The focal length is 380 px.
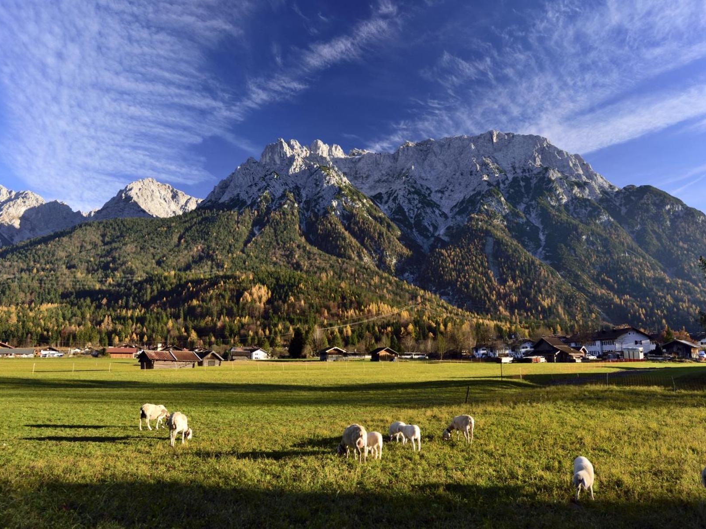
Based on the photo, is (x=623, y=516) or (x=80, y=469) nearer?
(x=623, y=516)

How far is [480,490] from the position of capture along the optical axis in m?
11.6

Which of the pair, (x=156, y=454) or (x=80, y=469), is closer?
(x=80, y=469)

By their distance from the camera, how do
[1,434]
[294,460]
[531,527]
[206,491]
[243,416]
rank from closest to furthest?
1. [531,527]
2. [206,491]
3. [294,460]
4. [1,434]
5. [243,416]

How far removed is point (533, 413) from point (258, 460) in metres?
17.9

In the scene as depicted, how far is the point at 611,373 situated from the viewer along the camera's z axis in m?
56.4

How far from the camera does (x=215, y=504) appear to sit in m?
10.3

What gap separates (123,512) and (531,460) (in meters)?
13.5

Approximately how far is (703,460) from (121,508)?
750 inches

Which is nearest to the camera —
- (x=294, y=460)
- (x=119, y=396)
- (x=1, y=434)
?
(x=294, y=460)

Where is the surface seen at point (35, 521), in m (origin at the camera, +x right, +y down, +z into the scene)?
(-7.53, 6.12, 8.88)

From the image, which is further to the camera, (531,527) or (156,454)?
(156,454)

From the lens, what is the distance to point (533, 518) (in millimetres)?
9710

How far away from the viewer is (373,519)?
9.64 metres

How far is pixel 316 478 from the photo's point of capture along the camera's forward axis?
1242cm

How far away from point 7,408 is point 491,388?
45.1m

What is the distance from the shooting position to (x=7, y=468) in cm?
1361

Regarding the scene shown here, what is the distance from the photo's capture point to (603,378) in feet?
162

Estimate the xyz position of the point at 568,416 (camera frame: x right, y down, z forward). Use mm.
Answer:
(12944, 9190, 23584)

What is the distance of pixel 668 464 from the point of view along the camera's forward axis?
13.7 meters

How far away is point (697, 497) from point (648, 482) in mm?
1277

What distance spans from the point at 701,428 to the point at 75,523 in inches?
1008

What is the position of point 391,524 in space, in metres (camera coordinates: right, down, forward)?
(0.92, 6.36, 9.40)
